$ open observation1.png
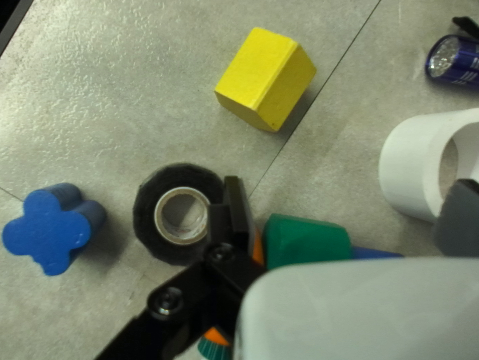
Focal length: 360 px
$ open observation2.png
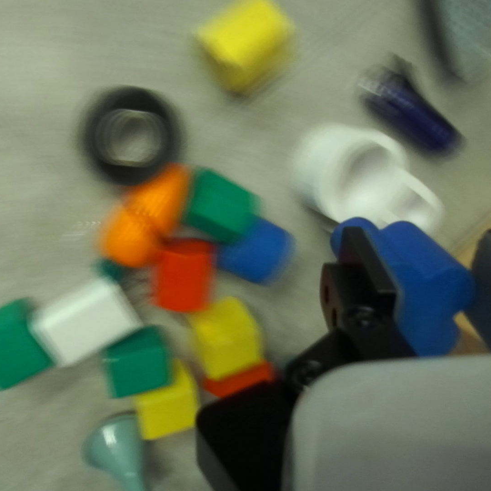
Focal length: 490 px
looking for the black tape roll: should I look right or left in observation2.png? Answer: left
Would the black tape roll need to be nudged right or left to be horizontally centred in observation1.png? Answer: right
